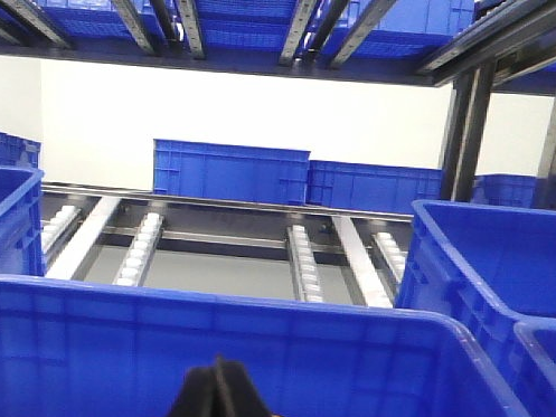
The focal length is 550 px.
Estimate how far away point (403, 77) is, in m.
2.068
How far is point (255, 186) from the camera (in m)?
1.541
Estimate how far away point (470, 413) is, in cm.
42.1
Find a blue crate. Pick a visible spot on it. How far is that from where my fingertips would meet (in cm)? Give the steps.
Where the fingertips would meet: pixel (218, 406), depth ≈ 11.7 cm
Blue crate: pixel (189, 168), depth ≈ 153.7 cm
Forward = object depth - fingertip depth = 153.7 - 11.7 = 142.0 cm
Right of the fingertips ≈ -4.4 cm
Down from the fingertips ≈ -27.6 cm
Straight-line distance = sqrt(forward^2 + right^2 + down^2) = sqrt(142.0^2 + (-4.4)^2 + (-27.6)^2) = 144.7 cm
